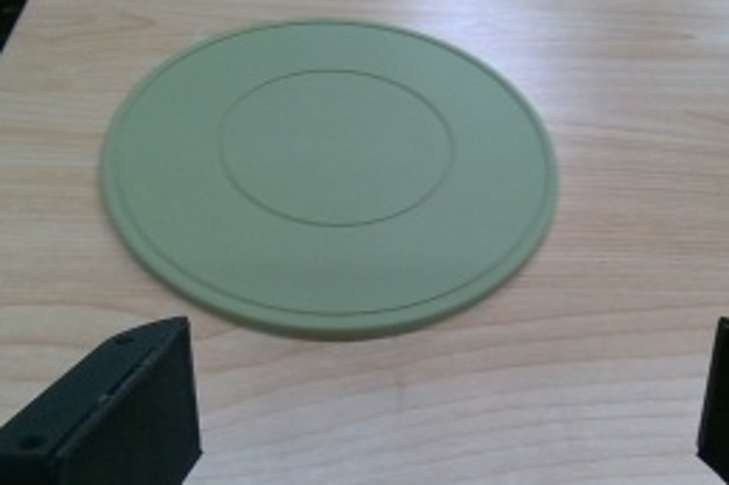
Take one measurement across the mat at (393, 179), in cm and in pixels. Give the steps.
Actual size ≈ 15.4 cm
Endpoints: (105, 179), (556, 179)
Size in the image = 556 - 105 = 451 px
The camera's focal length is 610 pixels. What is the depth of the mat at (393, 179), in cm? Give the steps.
Depth = focal length × actual size / size in the image = 610 × 15.4 / 451 = 20.8 cm
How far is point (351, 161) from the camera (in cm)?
21.2
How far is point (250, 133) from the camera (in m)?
0.217
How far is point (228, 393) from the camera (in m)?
0.164
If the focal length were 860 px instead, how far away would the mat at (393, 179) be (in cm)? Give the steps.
Depth = focal length × actual size / size in the image = 860 × 15.4 / 451 = 29.4 cm
